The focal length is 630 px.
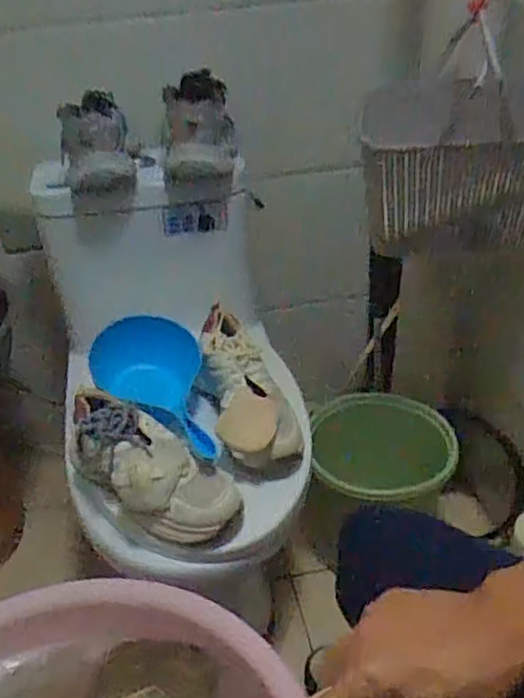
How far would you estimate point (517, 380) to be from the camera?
1.082 metres

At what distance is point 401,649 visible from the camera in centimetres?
37.5

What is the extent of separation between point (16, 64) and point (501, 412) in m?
1.004

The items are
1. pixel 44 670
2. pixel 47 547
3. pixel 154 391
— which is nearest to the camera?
pixel 44 670

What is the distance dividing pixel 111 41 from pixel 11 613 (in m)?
0.836

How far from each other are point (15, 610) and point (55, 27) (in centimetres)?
86.3

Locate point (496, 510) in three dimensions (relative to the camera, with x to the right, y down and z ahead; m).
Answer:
(0.440, 0.303, 1.179)

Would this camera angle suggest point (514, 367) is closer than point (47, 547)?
Yes

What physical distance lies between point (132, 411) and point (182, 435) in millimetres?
74

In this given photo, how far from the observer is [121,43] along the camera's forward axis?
98.0cm

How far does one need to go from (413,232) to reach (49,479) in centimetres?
85.8

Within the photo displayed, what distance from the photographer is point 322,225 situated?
138.6cm

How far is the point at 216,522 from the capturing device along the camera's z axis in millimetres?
740

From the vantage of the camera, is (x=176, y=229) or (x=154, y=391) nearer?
(x=154, y=391)

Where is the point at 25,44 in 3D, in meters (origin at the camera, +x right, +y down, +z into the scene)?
(-0.375, -0.480, 1.017)

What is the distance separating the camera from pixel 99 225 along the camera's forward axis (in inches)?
44.88

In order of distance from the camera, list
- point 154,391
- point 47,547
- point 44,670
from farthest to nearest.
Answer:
1. point 47,547
2. point 154,391
3. point 44,670

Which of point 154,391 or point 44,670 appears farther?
point 154,391

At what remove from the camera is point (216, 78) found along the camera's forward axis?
1033 millimetres

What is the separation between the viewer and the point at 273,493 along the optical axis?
0.850m

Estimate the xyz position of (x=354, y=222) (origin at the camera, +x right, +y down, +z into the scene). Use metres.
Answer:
(0.201, -0.274, 1.409)

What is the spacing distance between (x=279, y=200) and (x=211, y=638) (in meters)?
0.909

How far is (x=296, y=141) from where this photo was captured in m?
1.100
